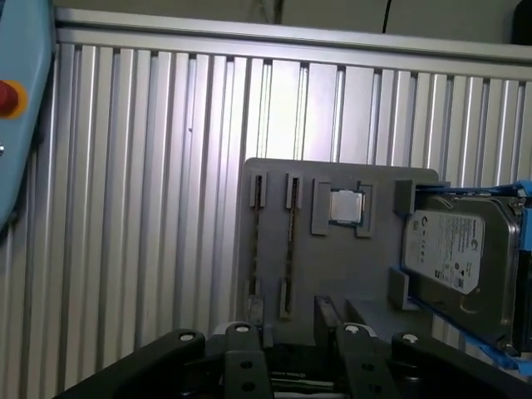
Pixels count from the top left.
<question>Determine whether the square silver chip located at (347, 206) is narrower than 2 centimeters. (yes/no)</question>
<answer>no</answer>
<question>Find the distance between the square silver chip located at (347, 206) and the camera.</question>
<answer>The camera is separated from the square silver chip located at (347, 206) by 0.336 meters.</answer>
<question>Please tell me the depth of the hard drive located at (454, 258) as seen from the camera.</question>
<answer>The hard drive located at (454, 258) appears at a camera distance of 0.257 meters.</answer>
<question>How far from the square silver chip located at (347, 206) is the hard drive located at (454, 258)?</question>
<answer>The vector from the hard drive located at (454, 258) to the square silver chip located at (347, 206) has a length of 0.110 meters.</answer>
